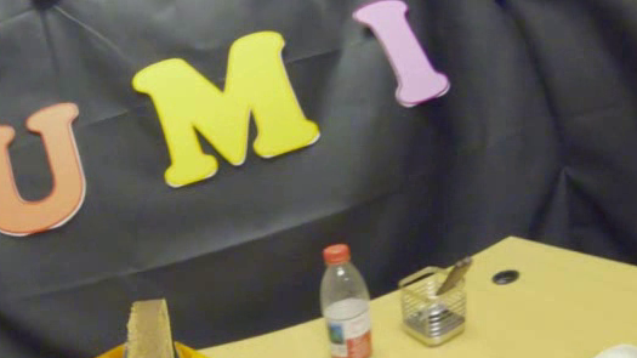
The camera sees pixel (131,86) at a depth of 77.5 cm.
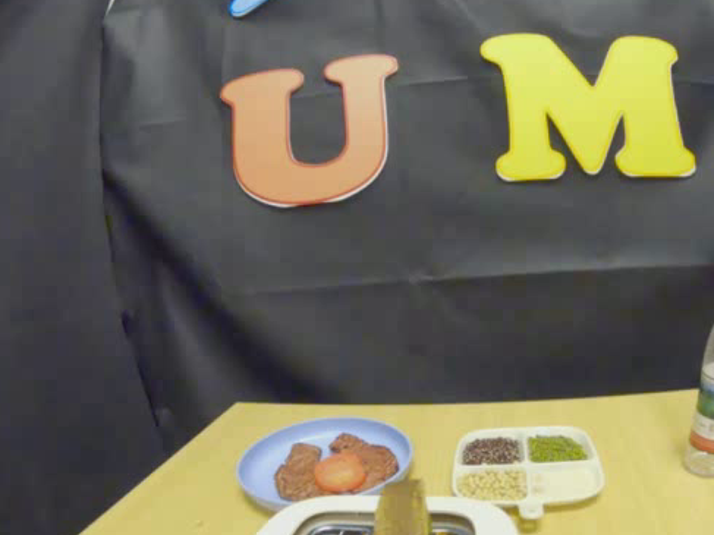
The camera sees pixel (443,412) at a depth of 64.2 cm.
